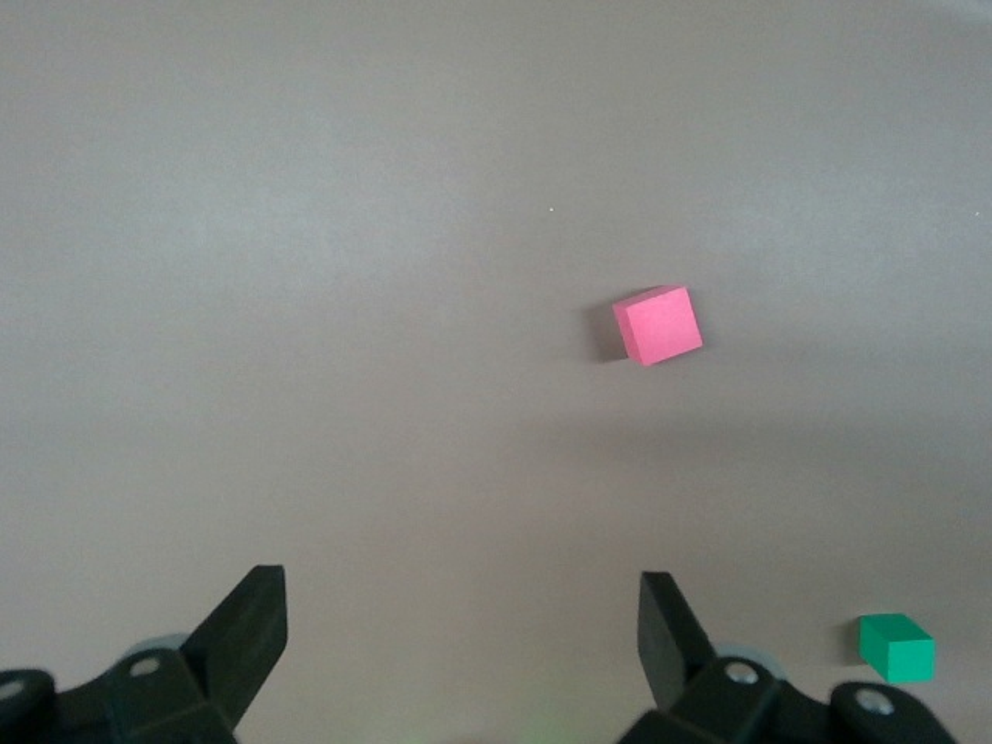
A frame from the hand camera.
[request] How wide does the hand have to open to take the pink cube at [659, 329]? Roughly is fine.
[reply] 68 mm
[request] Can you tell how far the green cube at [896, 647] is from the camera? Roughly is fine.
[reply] 630 mm
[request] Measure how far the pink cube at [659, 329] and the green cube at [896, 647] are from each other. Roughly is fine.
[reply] 433 mm
